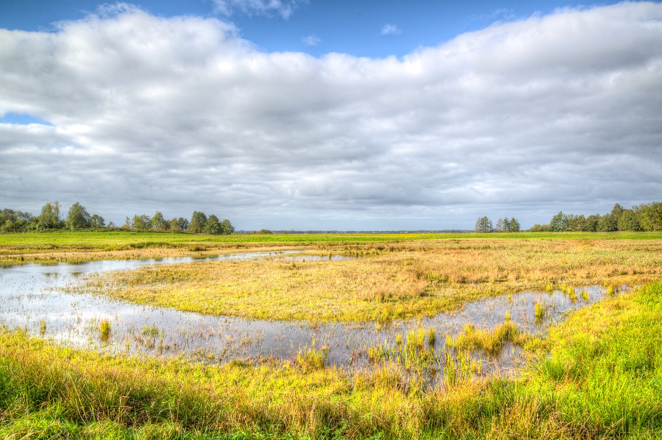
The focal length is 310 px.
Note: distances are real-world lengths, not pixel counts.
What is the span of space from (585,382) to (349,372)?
18.2 feet

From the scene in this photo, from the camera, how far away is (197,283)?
22.8m

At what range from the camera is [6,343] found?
10195 millimetres

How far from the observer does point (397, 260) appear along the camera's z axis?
37.3 meters

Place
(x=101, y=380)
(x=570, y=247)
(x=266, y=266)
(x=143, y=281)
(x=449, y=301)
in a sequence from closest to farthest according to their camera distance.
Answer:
(x=101, y=380), (x=449, y=301), (x=143, y=281), (x=266, y=266), (x=570, y=247)

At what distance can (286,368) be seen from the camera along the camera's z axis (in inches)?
360

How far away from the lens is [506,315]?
14391mm

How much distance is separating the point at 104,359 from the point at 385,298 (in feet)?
43.2

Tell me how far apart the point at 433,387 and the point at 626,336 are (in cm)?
650

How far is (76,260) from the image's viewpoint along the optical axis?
40.2 metres

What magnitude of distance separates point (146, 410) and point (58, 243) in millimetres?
79813

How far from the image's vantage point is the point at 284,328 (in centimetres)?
1317

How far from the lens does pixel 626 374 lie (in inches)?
268

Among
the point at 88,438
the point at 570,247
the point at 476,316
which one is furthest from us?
the point at 570,247

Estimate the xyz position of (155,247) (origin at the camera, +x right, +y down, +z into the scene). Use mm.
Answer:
(-35338, 5517, 61719)

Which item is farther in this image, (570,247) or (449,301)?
(570,247)

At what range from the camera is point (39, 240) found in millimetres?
74750

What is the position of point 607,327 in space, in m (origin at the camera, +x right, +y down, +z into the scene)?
(9.86, 3.83, 10.92)

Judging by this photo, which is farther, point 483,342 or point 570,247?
point 570,247

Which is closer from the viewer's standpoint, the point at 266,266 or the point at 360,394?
the point at 360,394

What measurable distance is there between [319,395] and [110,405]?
403 centimetres

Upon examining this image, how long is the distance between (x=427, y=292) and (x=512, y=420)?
48.2 ft

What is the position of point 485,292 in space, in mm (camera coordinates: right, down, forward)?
(9942, 4663, 19750)
